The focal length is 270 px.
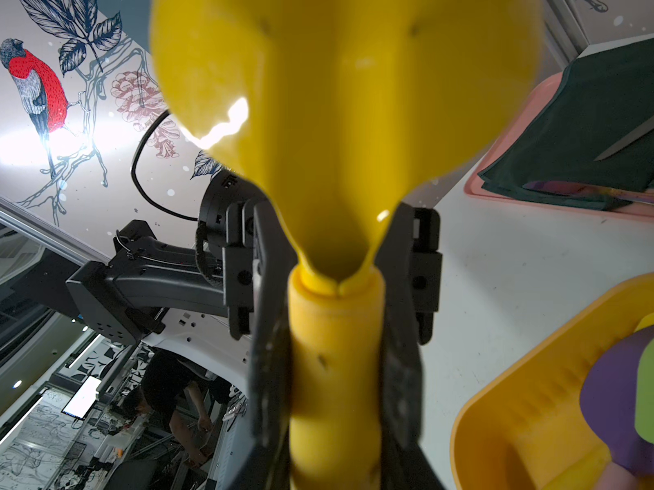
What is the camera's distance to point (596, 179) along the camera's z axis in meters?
0.348

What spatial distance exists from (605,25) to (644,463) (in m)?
0.626

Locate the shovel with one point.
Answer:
(342, 106)

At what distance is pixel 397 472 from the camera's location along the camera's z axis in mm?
63

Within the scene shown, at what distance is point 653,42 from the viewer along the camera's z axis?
39.1 cm

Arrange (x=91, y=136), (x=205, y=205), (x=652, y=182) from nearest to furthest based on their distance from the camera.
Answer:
1. (x=205, y=205)
2. (x=652, y=182)
3. (x=91, y=136)

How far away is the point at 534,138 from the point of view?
476 mm

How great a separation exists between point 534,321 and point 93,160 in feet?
2.786

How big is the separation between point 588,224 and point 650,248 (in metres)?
0.065

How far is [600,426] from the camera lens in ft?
0.712

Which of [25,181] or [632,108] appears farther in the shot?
[25,181]

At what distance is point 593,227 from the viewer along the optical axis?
0.323 m

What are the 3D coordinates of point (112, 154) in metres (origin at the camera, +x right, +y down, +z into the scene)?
(-0.470, -0.185, 0.609)

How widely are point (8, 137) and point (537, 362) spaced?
38.44 inches

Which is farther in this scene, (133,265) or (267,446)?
(133,265)

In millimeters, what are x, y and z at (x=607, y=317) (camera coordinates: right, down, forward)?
(245, 59, 236)

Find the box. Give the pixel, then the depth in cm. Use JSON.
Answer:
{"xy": [512, 381], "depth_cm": 26.3}

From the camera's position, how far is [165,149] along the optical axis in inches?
24.29

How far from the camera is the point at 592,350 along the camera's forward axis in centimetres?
24.9
